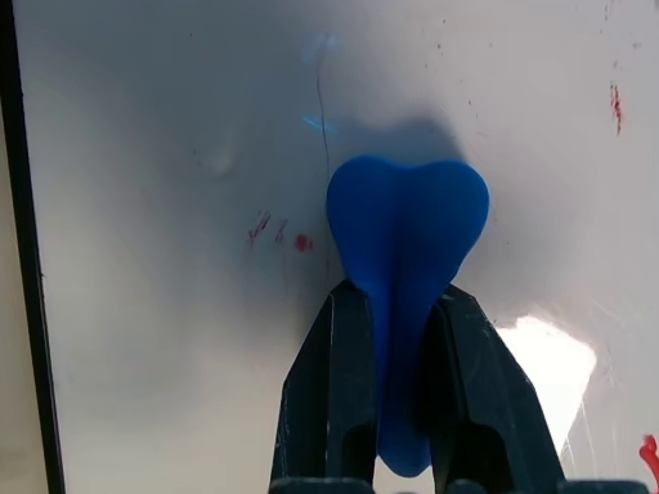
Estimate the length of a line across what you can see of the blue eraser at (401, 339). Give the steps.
Actual size ≈ 7.0 cm
Opposite edges: (395, 471), (409, 165)
Apparent size = sqrt((409 - 395)^2 + (471 - 165)^2) = 306 px
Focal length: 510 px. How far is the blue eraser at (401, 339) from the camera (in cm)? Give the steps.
Depth = focal length * actual size / apparent size = 510 * 7.0 / 306 = 11.7 cm
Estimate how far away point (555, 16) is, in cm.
11.5
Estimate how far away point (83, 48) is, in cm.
11.6
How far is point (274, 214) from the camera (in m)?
0.131
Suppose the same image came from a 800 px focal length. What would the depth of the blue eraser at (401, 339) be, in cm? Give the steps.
Depth = focal length * actual size / apparent size = 800 * 7.0 / 306 = 18.3 cm
